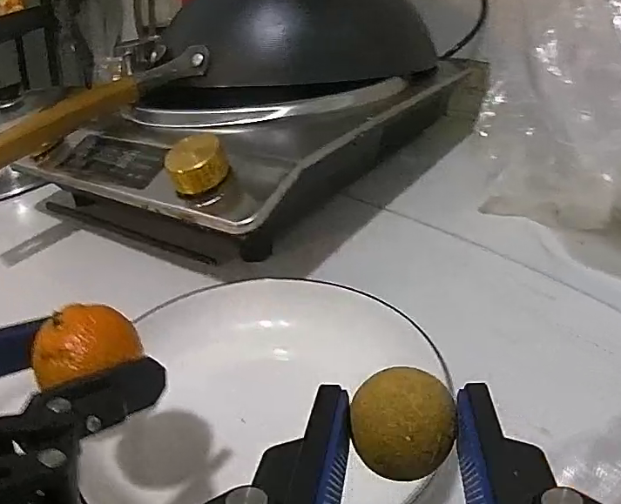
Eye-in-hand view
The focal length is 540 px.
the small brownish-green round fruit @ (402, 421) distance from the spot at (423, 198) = 364 mm
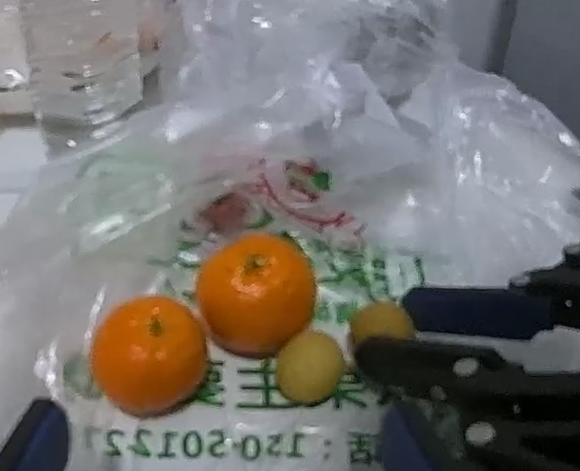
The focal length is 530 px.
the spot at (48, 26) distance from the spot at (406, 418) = 232 mm
